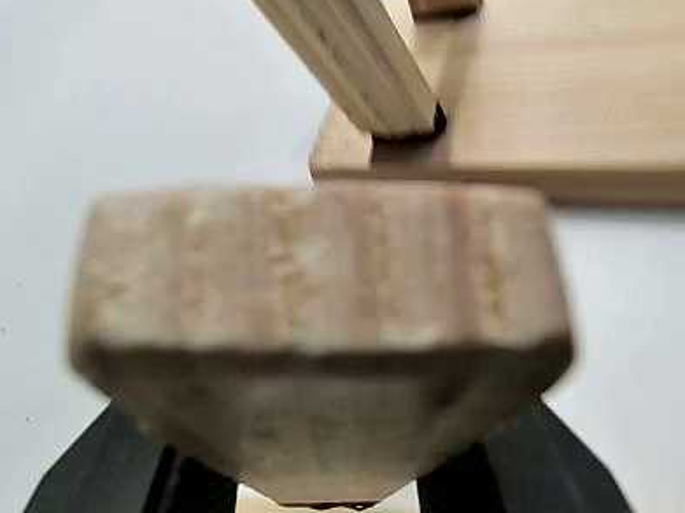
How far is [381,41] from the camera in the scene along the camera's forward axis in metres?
0.213

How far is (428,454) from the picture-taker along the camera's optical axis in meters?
0.062

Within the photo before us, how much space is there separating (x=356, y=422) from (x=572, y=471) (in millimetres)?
29

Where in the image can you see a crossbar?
(317,333)

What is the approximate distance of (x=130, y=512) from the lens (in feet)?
0.181

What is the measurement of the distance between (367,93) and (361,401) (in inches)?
7.94

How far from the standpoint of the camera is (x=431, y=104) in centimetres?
24.6

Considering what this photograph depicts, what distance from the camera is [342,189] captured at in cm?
4.5

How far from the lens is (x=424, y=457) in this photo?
63 millimetres

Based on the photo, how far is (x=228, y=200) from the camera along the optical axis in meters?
0.044

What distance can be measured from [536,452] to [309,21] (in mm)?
181

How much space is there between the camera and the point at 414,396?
4.8cm

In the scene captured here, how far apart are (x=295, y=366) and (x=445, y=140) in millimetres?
237

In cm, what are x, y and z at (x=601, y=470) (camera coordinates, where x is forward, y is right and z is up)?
(6.3, 3.0, -2.5)

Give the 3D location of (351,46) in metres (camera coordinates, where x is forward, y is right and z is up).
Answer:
(0.210, 0.003, 0.081)
